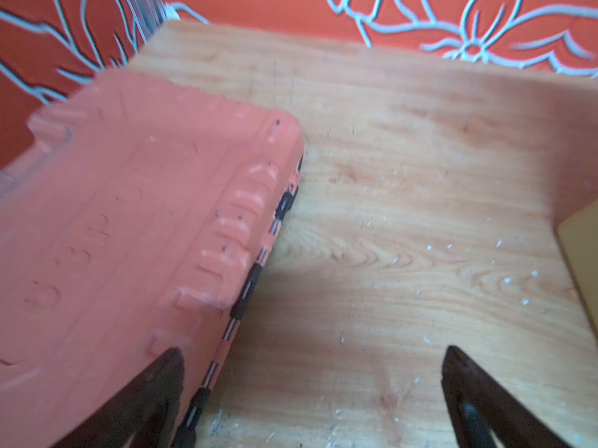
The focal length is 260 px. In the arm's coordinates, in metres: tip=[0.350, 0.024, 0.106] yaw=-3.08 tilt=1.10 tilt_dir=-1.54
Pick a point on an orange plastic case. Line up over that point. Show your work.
Orange plastic case: pixel (98, 230)
Spot straight below the gripper: (304, 383)
Offset right in the image: about -0.123 m
Offset up in the image: about 0.066 m
Image right, in the arm's axes = (cos(yaw), sin(yaw)) = (cos(-3.08), sin(-3.08)) = (-0.998, -0.062)
Image up, in the arm's axes = (-sin(yaw), cos(yaw)) = (0.062, -0.998)
Move = offset right * image right + offset up * image up = -0.123 * (-0.998, -0.062) + 0.066 * (0.062, -0.998) = (0.127, -0.058) m
Goal = tip + move = (0.350, 0.024) + (0.127, -0.058) = (0.477, -0.034) m
Distance to move = sqrt(0.127^2 + (-0.058)^2) = 0.140 m
Lined up before moving (within 0.02 m)? 0.140 >= 0.02, so no
